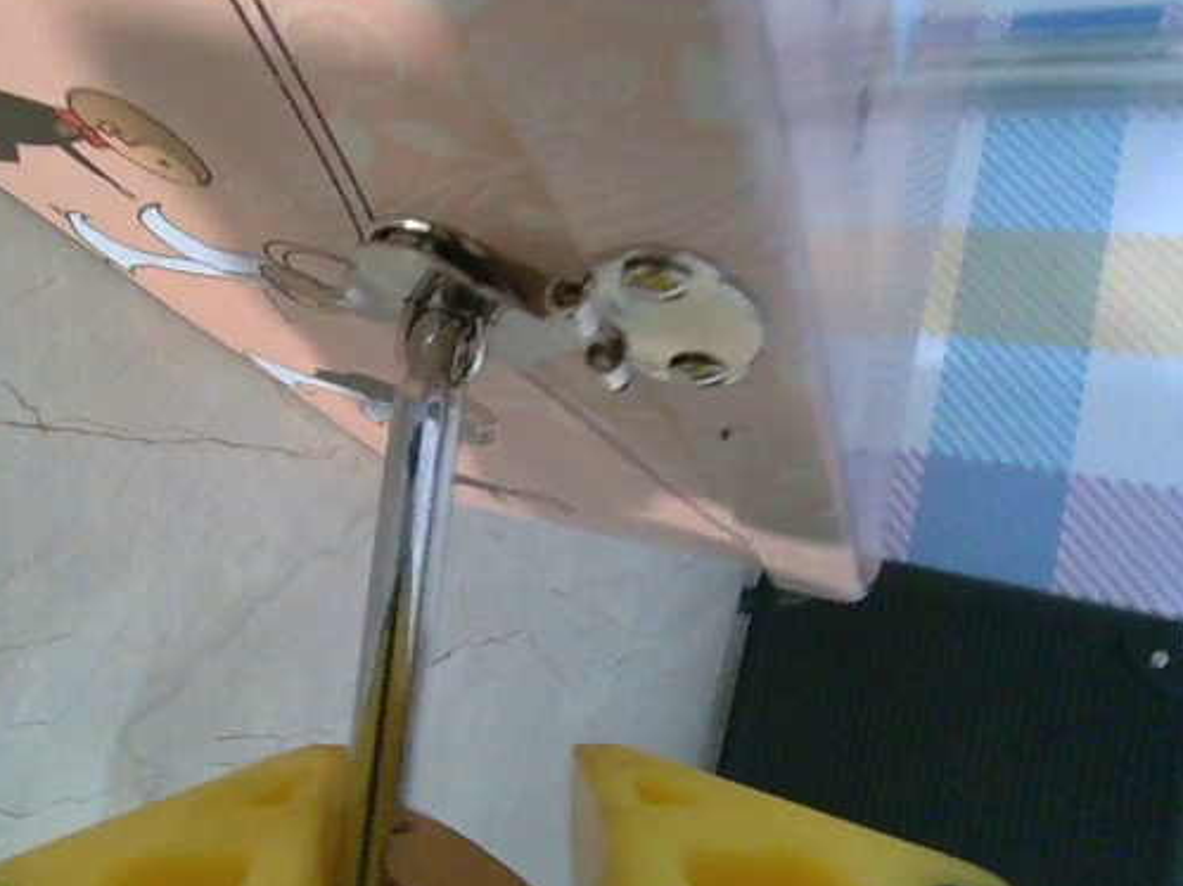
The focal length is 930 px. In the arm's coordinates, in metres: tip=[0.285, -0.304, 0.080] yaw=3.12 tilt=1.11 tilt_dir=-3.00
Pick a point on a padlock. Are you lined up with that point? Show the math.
Padlock: at (385, 678)
Where the gripper would land if it went straight down: (46, 659)
Gap right in the image ≈ -0.011 m, after correcting for the viewing angle (in raw pixels, the point is right of the landing spot)
Gap up in the image ≈ 0.020 m, after correcting for the viewing angle (in raw pixels, the point is below the landing spot)
Image right, in the arm's axes = (cos(yaw), sin(yaw)) = (cos(3.12), sin(3.12)) = (-1.000, 0.022)
Image up, in the arm's axes = (-sin(yaw), cos(yaw)) = (-0.022, -1.000)
Move = gap right × image right + gap up × image up = -0.011 × (-1.000, 0.022) + 0.020 × (-0.022, -1.000) = (0.011, -0.020) m
New position = tip + move = (0.285, -0.304) + (0.011, -0.020) = (0.296, -0.324) m
Distance to move = √(0.011² + (-0.020)²) = 0.023 m
Lined up (within 0.02 m)? 0.023 ≥ 0.02, so no
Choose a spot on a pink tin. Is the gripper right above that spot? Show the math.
Pink tin: at (612, 86)
Where the gripper would land if it went straight down: (46, 659)
Gap right in the image ≈ -0.016 m, after correcting for the viewing angle (in raw pixels, the point is right of the landing spot)
Gap up in the image ≈ 0.065 m
Image right, in the arm's axes = (cos(yaw), sin(yaw)) = (cos(3.12), sin(3.12)) = (-1.000, 0.022)
Image up, in the arm's axes = (-sin(yaw), cos(yaw)) = (-0.022, -1.000)
Move = gap right × image right + gap up × image up = -0.016 × (-1.000, 0.022) + 0.065 × (-0.022, -1.000) = (0.015, -0.065) m
New position = tip + move = (0.285, -0.304) + (0.015, -0.065) = (0.300, -0.369) m
Distance to move = √(0.015² + (-0.065)²) = 0.067 m
Lined up (within 0.02 m)? 0.067 ≥ 0.02, so no
